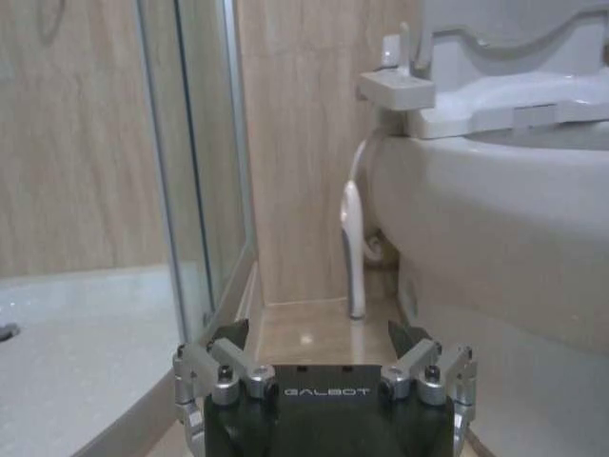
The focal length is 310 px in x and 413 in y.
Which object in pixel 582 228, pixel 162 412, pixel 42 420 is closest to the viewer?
pixel 582 228

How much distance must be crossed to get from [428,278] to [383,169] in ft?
0.747

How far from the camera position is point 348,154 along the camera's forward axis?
952 millimetres

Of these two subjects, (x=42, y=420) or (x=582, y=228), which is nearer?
(x=582, y=228)

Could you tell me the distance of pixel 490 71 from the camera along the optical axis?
0.610 metres

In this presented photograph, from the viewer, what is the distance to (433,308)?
2.367 ft

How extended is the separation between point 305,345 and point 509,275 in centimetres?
54.2

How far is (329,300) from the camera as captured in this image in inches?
41.52

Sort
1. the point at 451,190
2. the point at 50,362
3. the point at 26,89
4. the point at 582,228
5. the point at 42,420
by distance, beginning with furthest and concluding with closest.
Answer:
1. the point at 26,89
2. the point at 50,362
3. the point at 42,420
4. the point at 451,190
5. the point at 582,228

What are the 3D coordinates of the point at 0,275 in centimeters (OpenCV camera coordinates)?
(-97.8, 11.0, 98.3)

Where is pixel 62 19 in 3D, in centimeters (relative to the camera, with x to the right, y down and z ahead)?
(-68.2, -44.1, 86.0)

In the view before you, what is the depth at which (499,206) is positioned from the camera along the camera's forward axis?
409mm

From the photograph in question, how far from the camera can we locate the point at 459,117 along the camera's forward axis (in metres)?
0.565

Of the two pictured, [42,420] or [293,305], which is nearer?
[42,420]

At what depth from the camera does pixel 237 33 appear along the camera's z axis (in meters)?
0.860

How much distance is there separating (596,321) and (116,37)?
3.718 ft

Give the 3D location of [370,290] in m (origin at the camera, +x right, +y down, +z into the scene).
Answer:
(0.219, 0.154, 1.045)

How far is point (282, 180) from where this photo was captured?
3.191 feet

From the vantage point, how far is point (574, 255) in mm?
352

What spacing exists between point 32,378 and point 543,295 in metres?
0.993

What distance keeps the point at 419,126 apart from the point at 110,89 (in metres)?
0.857

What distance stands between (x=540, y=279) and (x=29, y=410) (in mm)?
914
